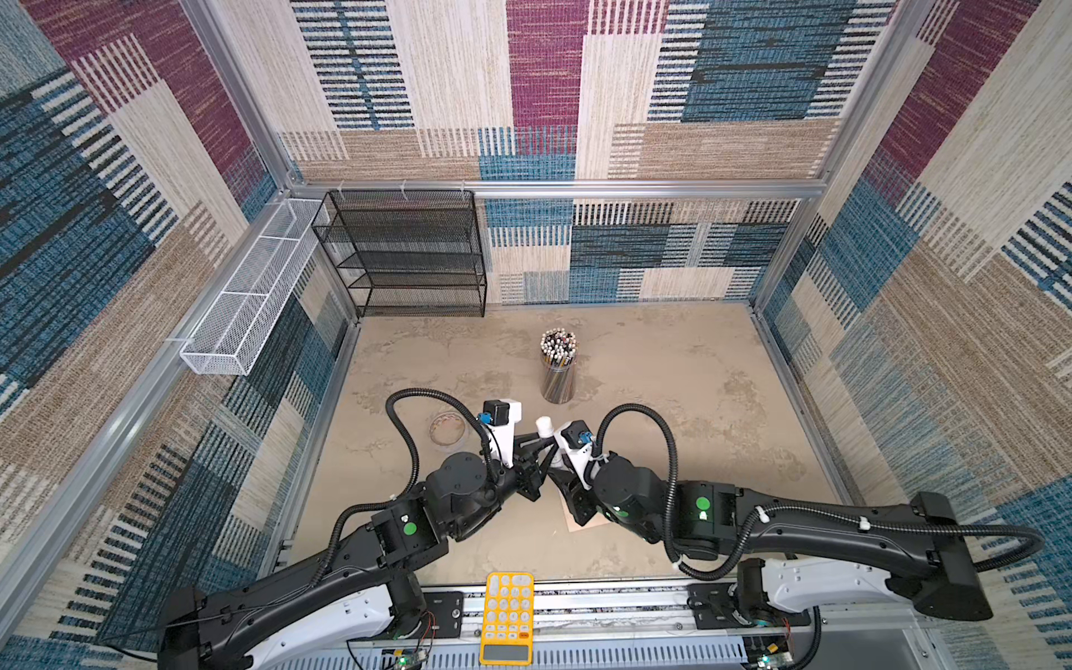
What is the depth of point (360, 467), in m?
0.95
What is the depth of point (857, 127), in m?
0.84
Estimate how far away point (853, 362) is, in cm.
90.2
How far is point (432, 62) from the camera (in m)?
0.77
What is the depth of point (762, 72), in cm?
79.5
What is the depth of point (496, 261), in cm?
114.3
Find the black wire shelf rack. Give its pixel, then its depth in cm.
(396, 253), 111.5 cm
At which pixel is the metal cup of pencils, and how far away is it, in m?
(558, 346), 0.890 m
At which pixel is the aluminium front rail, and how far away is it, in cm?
(653, 608), 76.7 cm
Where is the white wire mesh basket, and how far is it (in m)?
(225, 339), 0.713 m
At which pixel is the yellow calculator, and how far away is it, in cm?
(507, 631), 71.9 cm
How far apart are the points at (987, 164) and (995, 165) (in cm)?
1.1
